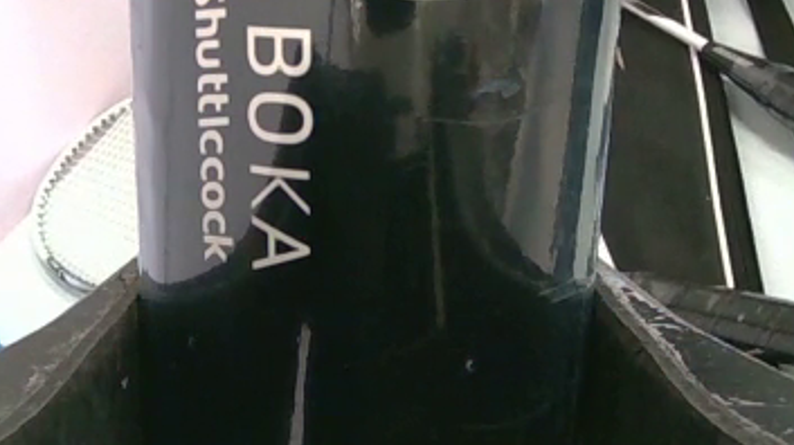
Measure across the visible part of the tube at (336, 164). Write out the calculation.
True span ≈ 5.7 cm
Opposite edges: (138, 164), (601, 164)
Span in the image = 601 - 138 = 463 px
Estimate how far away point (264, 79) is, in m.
0.093
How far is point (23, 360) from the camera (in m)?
0.097
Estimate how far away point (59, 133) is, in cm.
70.9
